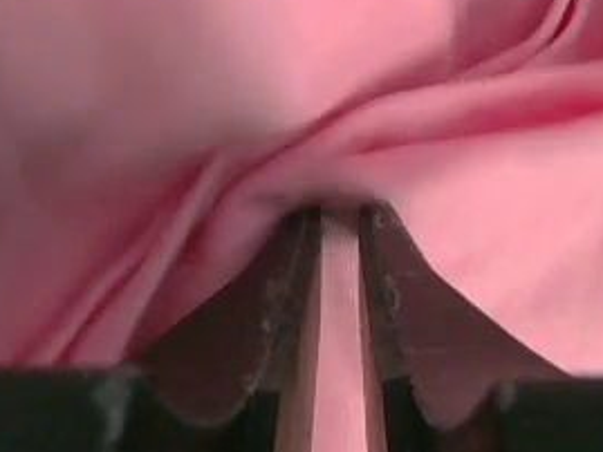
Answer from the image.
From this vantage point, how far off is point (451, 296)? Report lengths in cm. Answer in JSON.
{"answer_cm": 10.2}
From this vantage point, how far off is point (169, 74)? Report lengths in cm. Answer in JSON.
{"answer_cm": 14.2}
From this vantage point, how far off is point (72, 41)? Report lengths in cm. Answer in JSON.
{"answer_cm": 13.2}
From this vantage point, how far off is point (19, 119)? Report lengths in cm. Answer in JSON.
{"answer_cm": 13.3}
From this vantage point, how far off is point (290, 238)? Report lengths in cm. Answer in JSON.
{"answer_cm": 12.4}
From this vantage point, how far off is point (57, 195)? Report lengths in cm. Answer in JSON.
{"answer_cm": 14.2}
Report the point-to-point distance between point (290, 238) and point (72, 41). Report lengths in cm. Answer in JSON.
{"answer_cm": 4.5}
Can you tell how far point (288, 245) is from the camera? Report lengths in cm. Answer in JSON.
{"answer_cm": 12.2}
